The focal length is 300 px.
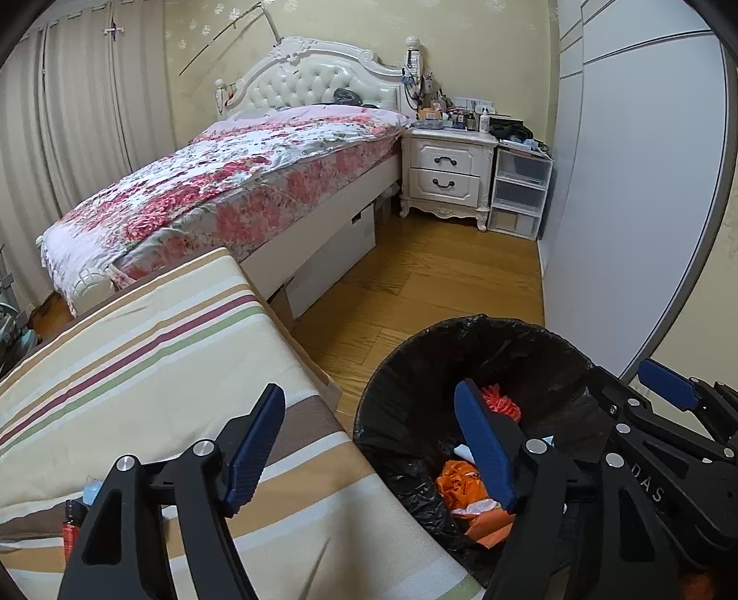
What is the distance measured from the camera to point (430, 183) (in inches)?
62.46

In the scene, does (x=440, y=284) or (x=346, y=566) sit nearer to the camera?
(x=346, y=566)

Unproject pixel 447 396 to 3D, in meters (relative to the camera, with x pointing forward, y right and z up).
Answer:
(0.338, 0.095, -0.116)

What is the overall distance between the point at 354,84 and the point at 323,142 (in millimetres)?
1164

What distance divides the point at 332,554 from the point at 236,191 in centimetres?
74.8

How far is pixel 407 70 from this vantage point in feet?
4.831

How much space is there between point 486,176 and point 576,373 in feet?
4.815

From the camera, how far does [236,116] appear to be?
6.228 ft

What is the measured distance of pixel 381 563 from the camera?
9.7cm

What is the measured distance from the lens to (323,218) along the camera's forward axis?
1058 mm

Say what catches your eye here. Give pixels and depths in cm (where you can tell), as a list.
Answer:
- orange paper [490,520]: 18.2 cm
- white nightstand [447,172]: 151.1 cm
- floral bed [230,192]: 64.0 cm
- red bottle [71,525]

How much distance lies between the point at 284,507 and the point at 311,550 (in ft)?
0.091

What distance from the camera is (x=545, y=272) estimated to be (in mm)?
1207

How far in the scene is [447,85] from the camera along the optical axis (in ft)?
4.995

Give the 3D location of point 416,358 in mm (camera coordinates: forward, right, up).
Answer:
(299, 49, -60)

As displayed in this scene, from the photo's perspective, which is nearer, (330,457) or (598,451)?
(330,457)

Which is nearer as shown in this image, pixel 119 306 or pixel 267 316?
pixel 267 316

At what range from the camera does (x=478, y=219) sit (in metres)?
1.615
